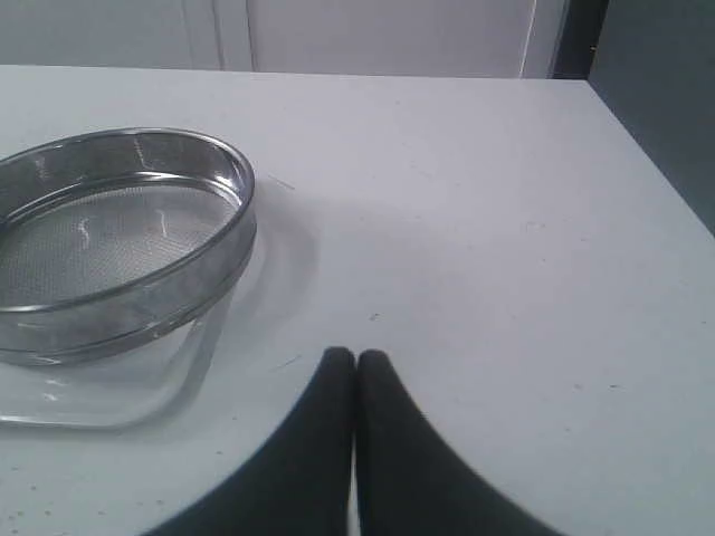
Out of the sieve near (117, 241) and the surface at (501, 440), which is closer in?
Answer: The surface at (501, 440).
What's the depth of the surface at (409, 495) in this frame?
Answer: The depth is 0.07 meters.
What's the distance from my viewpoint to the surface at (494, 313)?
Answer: The depth is 0.37 meters.
